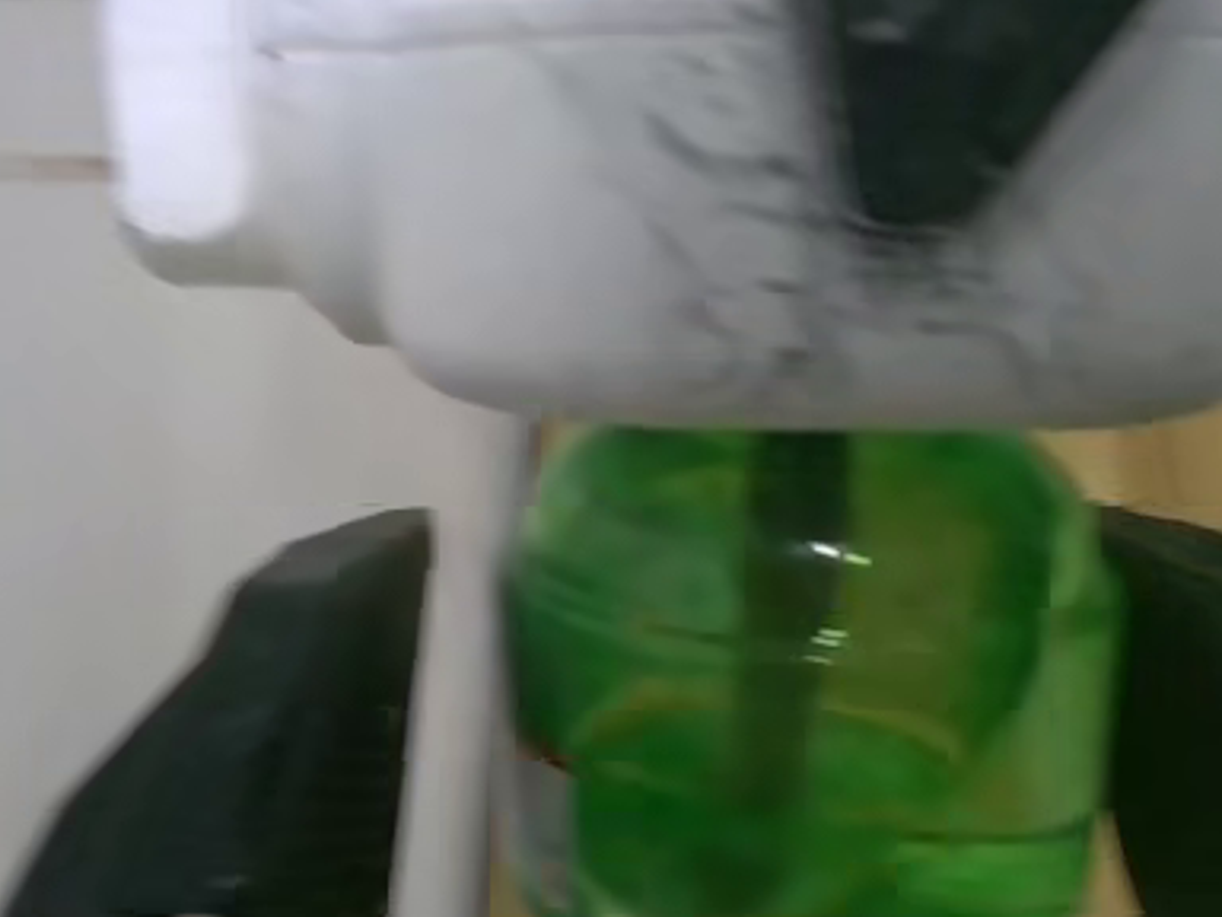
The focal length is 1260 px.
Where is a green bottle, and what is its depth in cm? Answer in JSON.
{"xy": [816, 660], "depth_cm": 7.5}
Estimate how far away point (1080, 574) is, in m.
0.080
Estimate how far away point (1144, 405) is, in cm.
6.4
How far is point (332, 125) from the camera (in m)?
0.062
